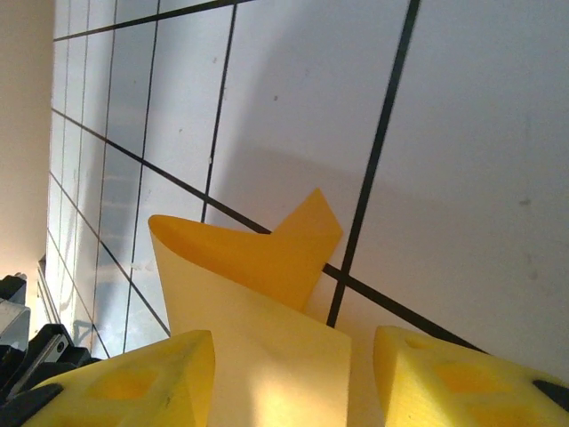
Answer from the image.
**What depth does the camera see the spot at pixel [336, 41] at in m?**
0.123 meters

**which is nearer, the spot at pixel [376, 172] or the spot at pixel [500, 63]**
The spot at pixel [500, 63]

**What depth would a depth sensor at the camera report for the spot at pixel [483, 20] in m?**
0.088 meters

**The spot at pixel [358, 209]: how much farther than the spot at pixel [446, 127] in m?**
0.022 meters

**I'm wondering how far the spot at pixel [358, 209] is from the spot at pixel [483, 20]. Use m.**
0.061 meters

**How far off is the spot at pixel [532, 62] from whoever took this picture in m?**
0.081 meters

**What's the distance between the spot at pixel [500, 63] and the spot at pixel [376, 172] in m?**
0.043 meters

